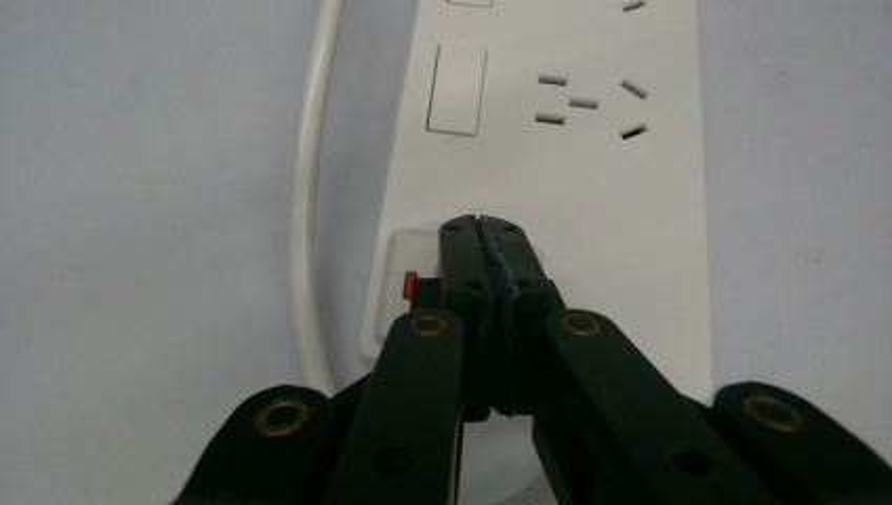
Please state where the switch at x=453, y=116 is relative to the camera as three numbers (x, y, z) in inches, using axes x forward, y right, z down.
4.9, 0.1, -1.5

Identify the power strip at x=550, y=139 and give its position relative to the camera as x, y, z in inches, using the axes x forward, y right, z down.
4.8, 1.1, -1.2

